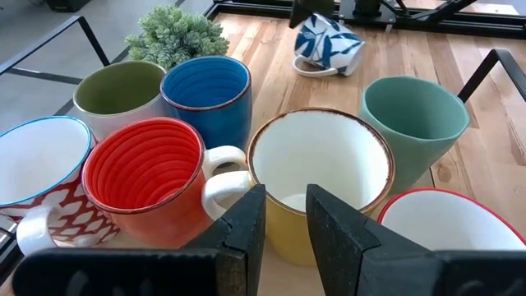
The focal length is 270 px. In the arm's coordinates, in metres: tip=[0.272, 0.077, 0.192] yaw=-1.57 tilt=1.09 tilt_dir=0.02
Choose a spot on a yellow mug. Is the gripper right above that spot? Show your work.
Yellow mug: pixel (315, 147)
Where the gripper would land: below the picture
Error right in the picture ≈ 0.026 m
Error up in the picture ≈ 0.083 m
Picture right, in the arm's axes = (cos(yaw), sin(yaw)) = (cos(-1.57), sin(-1.57)) = (0.001, -1.000)
Picture up, in the arm's axes = (-sin(yaw), cos(yaw)) = (1.000, 0.001)
Move = error right × picture right + error up × picture up = 0.026 × (0.001, -1.000) + 0.083 × (1.000, 0.001) = (0.083, -0.026) m
Goal = tip + move = (0.272, 0.077) + (0.083, -0.026) = (0.355, 0.051) m
Distance to move = √(0.083² + (-0.026)²) = 0.087 m
Lined up (within 0.02 m)? 0.087 ≥ 0.02, so no
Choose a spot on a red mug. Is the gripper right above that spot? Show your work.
Red mug: pixel (150, 165)
Where the gripper would land: below the picture
Error right in the picture ≈ -0.116 m
Error up in the picture ≈ 0.090 m
Picture right, in the arm's axes = (cos(yaw), sin(yaw)) = (cos(-1.57), sin(-1.57)) = (0.001, -1.000)
Picture up, in the arm's axes = (-sin(yaw), cos(yaw)) = (1.000, 0.001)
Move = error right × picture right + error up × picture up = -0.116 × (0.001, -1.000) + 0.090 × (1.000, 0.001) = (0.090, 0.116) m
Goal = tip + move = (0.272, 0.077) + (0.090, 0.116) = (0.362, 0.193) m
Distance to move = √(0.090² + 0.116²) = 0.147 m
Lined up (within 0.02 m)? 0.147 ≥ 0.02, so no
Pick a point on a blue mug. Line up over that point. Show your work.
Blue mug: pixel (207, 85)
Where the gripper would land: below the picture
Error right in the picture ≈ -0.076 m
Error up in the picture ≈ 0.188 m
Picture right, in the arm's axes = (cos(yaw), sin(yaw)) = (cos(-1.57), sin(-1.57)) = (0.001, -1.000)
Picture up, in the arm's axes = (-sin(yaw), cos(yaw)) = (1.000, 0.001)
Move = error right × picture right + error up × picture up = -0.076 × (0.001, -1.000) + 0.188 × (1.000, 0.001) = (0.188, 0.076) m
Goal = tip + move = (0.272, 0.077) + (0.188, 0.076) = (0.460, 0.153) m
Distance to move = √(0.188² + 0.076²) = 0.203 m
Lined up before the move (within 0.02 m)? 0.203 ≥ 0.02, so no
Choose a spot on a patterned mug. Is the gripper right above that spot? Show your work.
Patterned mug: pixel (329, 46)
Where the gripper would land: below the picture
Error right in the picture ≈ 0.094 m
Error up in the picture ≈ 0.372 m
Picture right, in the arm's axes = (cos(yaw), sin(yaw)) = (cos(-1.57), sin(-1.57)) = (0.001, -1.000)
Picture up, in the arm's axes = (-sin(yaw), cos(yaw)) = (1.000, 0.001)
Move = error right × picture right + error up × picture up = 0.094 × (0.001, -1.000) + 0.372 × (1.000, 0.001) = (0.372, -0.094) m
Goal = tip + move = (0.272, 0.077) + (0.372, -0.094) = (0.644, -0.017) m
Distance to move = √(0.372² + (-0.094)²) = 0.384 m
Lined up (within 0.02 m)? 0.384 ≥ 0.02, so no
